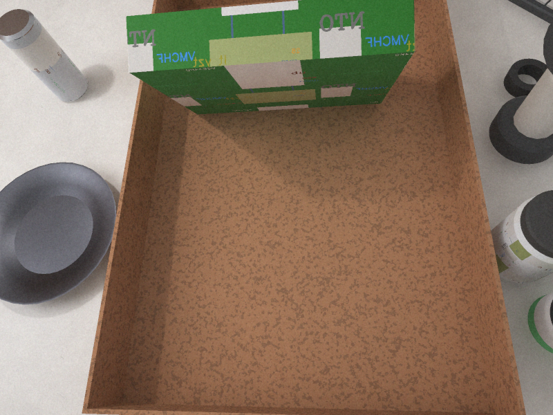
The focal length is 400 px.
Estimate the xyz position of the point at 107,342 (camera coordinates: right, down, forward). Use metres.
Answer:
(-0.178, 0.142, 0.426)

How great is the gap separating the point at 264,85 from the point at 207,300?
0.258 metres

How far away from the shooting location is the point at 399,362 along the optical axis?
1.424 feet

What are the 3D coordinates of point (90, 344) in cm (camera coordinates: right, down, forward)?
(-22.4, 16.4, 48.5)

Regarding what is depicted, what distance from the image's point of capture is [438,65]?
547 mm

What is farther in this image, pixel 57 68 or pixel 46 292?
pixel 57 68

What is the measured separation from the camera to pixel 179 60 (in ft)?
1.232

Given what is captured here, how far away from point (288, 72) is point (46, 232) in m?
0.390

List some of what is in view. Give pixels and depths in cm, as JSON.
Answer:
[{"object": "plate", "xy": [52, 231], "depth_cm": 54.4}, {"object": "can", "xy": [41, 54], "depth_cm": 54.2}, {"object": "box", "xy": [274, 54], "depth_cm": 36.5}]

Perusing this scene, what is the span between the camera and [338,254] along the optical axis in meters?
0.486

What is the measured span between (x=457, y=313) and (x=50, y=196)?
54.5 centimetres

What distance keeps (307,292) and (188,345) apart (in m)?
0.151

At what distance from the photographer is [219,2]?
2.159 feet

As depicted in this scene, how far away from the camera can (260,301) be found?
47.6cm

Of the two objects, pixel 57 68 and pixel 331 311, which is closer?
pixel 331 311

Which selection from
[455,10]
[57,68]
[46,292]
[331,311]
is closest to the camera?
[331,311]

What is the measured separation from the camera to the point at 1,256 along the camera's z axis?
53.2 centimetres

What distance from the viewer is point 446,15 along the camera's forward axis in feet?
1.673
